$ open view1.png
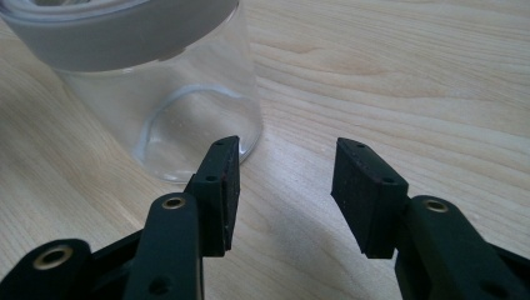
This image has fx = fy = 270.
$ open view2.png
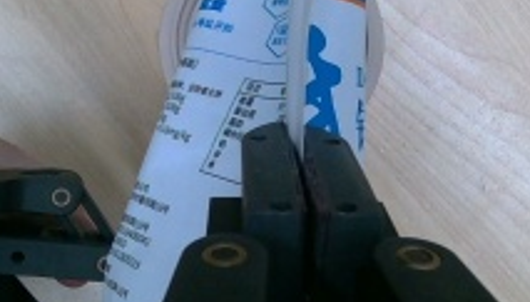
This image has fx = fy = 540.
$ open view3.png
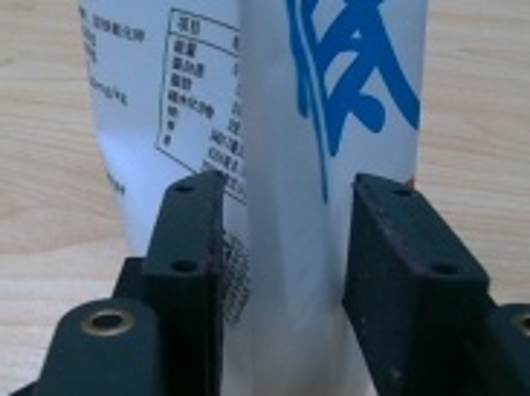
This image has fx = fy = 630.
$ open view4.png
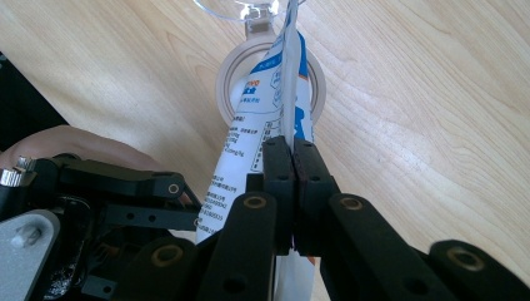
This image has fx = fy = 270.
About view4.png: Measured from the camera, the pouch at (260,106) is 14.9 cm away.
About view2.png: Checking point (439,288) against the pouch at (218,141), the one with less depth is point (439,288).
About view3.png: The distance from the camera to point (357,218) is 9.7 cm.
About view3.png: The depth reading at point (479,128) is 26.6 cm.
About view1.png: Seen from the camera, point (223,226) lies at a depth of 7.5 cm.
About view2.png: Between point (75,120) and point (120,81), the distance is 3.1 cm.
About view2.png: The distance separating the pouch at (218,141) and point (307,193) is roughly 5.3 cm.
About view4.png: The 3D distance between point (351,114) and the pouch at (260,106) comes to 16.9 cm.
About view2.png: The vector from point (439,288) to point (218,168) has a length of 7.8 cm.
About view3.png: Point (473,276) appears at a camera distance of 7.4 cm.
